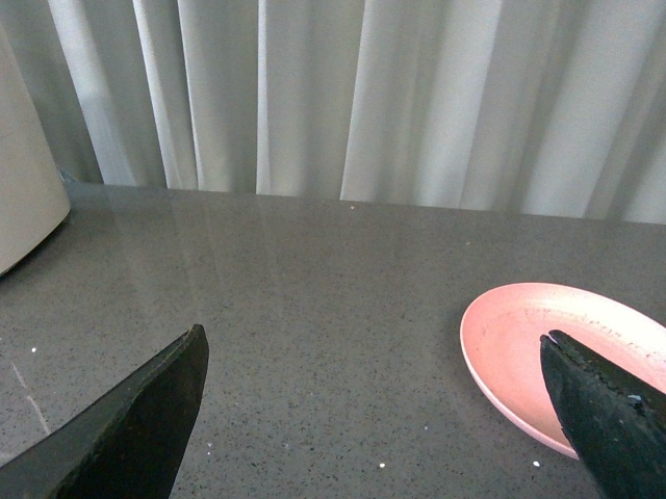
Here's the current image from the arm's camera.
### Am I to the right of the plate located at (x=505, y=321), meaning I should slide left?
no

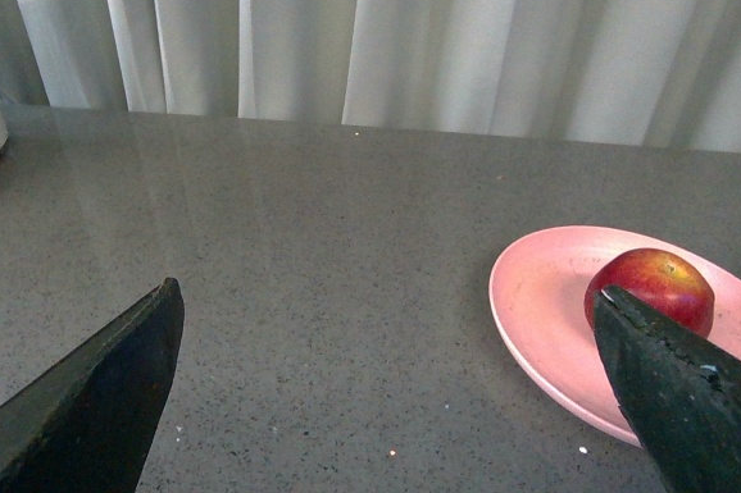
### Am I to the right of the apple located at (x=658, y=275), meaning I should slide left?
no

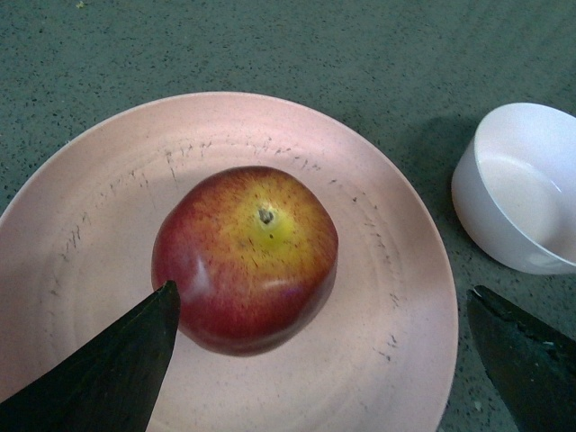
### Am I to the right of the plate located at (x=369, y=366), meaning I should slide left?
no

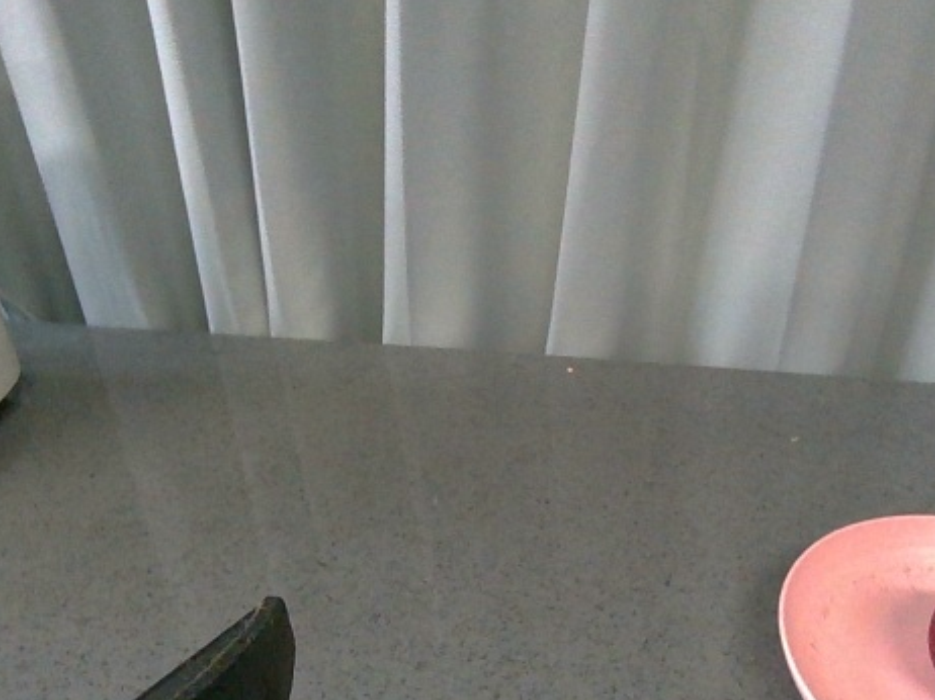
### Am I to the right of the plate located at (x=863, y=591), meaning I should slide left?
no

